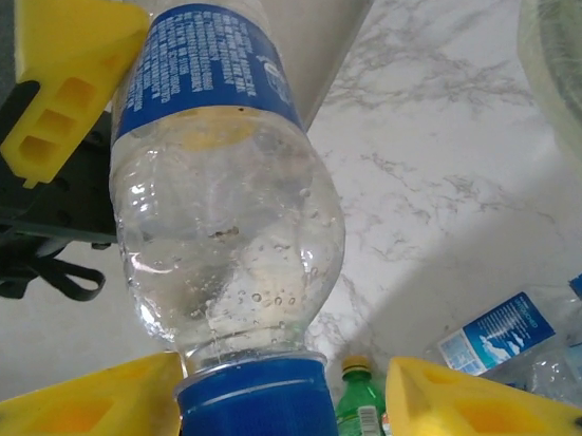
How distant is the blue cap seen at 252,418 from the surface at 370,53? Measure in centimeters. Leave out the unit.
69.2

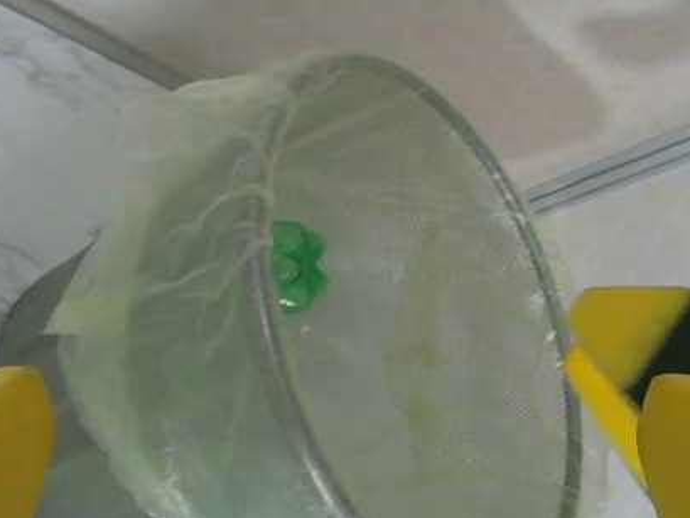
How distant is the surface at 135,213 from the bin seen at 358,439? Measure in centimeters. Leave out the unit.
28.3

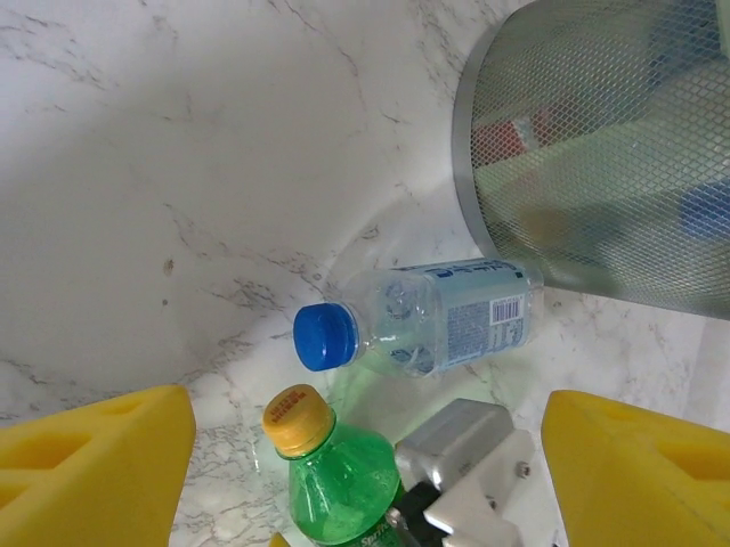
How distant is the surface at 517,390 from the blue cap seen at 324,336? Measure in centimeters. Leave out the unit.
23.7

